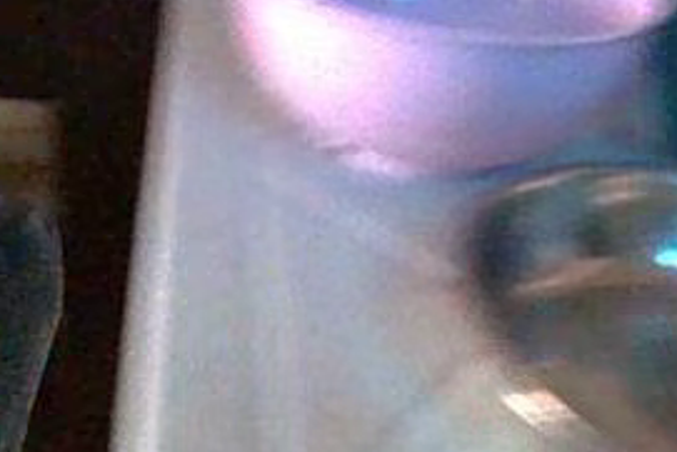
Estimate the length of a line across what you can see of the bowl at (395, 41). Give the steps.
Physical size ≈ 12.1 cm
Edge pixels: (238, 41), (645, 41)
Size in the image = 645 − 238 = 407 px
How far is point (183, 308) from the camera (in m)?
0.265
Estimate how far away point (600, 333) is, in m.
0.262
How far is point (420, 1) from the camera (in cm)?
37.6
